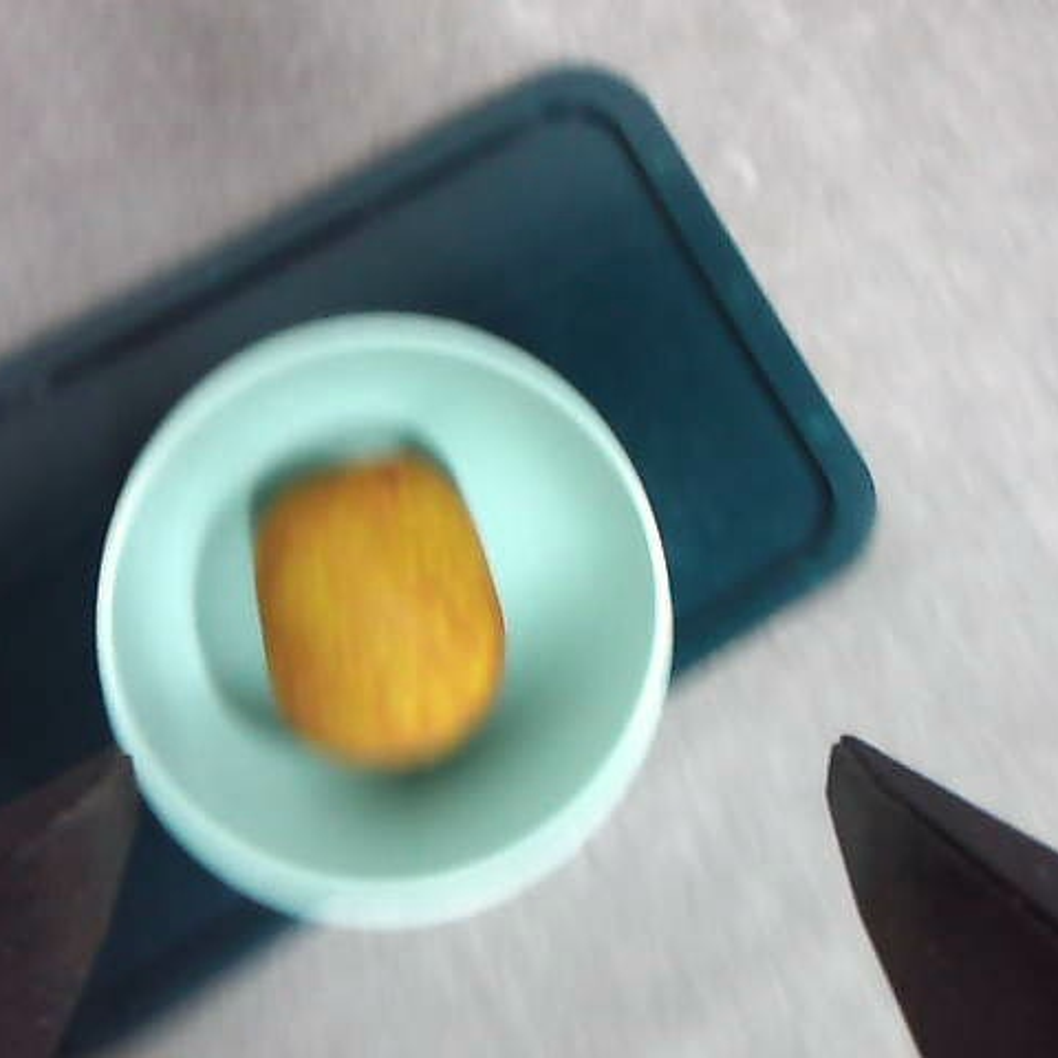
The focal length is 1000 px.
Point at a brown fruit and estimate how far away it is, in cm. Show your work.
Location: (378, 600)
Edges: (265, 639), (495, 593)
Span in pixels = √((495 - 265)² + (639 - 593)²) = 235 px
Actual span ≈ 5.4 cm
Distance = focal length × actual span / span in pixels = 1000 × 5.4 / 235 = 23.0 cm
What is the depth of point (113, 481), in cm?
26.7
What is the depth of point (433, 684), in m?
0.23
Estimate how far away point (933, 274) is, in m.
0.30
